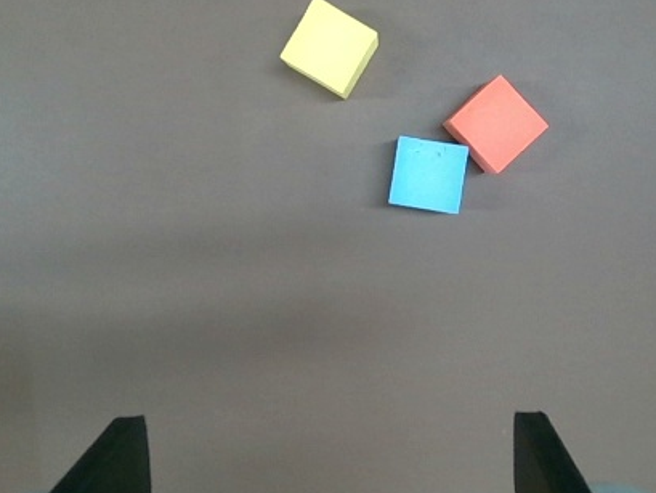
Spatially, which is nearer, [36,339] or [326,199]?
[326,199]

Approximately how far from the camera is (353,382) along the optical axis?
614 millimetres

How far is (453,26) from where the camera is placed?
55.8 centimetres

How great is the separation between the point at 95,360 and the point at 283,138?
286mm

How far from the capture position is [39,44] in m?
0.597

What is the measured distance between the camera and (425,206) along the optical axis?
0.528 meters

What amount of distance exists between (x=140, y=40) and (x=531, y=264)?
428 millimetres

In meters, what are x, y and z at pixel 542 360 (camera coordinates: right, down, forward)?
(0.207, 0.110, 0.594)

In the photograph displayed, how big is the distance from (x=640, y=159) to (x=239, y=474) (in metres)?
0.493

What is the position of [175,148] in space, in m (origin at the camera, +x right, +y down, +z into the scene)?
(-0.145, -0.094, 0.599)

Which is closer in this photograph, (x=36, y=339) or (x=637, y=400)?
(x=637, y=400)

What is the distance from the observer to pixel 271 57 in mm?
578

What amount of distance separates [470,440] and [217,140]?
37.9 centimetres

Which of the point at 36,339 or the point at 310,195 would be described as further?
the point at 36,339

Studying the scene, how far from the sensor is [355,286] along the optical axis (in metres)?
0.601

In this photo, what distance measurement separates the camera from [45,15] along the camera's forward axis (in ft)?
1.944

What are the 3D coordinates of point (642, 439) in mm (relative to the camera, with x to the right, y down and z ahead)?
(306, 187, 595)

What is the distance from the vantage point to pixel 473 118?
512 mm

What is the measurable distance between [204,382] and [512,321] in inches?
12.00

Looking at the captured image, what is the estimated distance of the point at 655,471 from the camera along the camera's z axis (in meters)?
0.598

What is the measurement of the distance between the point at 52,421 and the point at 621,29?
2.194 ft
